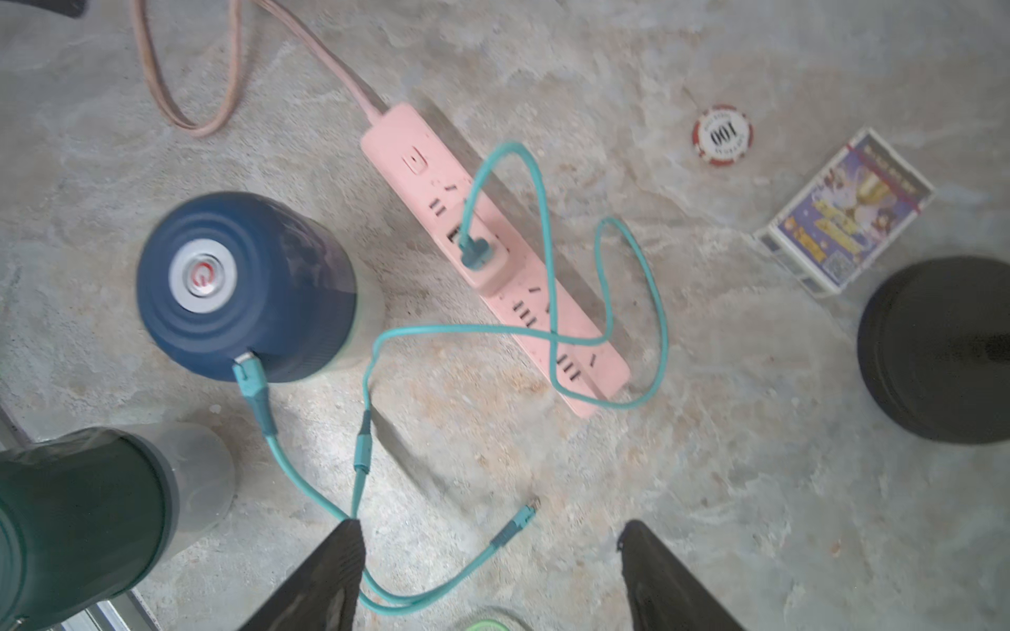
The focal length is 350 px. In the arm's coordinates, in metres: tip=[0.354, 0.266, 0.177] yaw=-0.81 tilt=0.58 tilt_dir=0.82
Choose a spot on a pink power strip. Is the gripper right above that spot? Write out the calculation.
Pink power strip: pixel (408, 154)
Spot straight below the gripper: (501, 438)
Error right in the picture ≈ -0.062 m
Error up in the picture ≈ 0.181 m
Picture right, in the arm's axes = (cos(yaw), sin(yaw)) = (cos(-0.81), sin(-0.81)) = (0.689, -0.724)
Picture up, in the arm's axes = (-sin(yaw), cos(yaw)) = (0.724, 0.689)
Move = error right * picture right + error up * picture up = -0.062 * (0.689, -0.724) + 0.181 * (0.724, 0.689) = (0.088, 0.170) m
Goal = tip + move = (0.354, 0.266) + (0.088, 0.170) = (0.442, 0.436) m
Length of the move = sqrt(0.088^2 + 0.170^2) = 0.191 m
Lined up (within 0.02 m)? 0.191 >= 0.02, so no
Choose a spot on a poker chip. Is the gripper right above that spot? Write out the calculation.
Poker chip: pixel (724, 130)
Spot straight below the gripper: (501, 438)
Error right in the picture ≈ 0.163 m
Error up in the picture ≈ 0.208 m
Picture right, in the arm's axes = (cos(yaw), sin(yaw)) = (cos(-0.81), sin(-0.81)) = (0.689, -0.724)
Picture up, in the arm's axes = (-sin(yaw), cos(yaw)) = (0.724, 0.689)
Move = error right * picture right + error up * picture up = 0.163 * (0.689, -0.724) + 0.208 * (0.724, 0.689) = (0.263, 0.025) m
Goal = tip + move = (0.354, 0.266) + (0.263, 0.025) = (0.617, 0.291) m
Length of the move = sqrt(0.263^2 + 0.025^2) = 0.264 m
Lined up (within 0.02 m)? 0.264 >= 0.02, so no
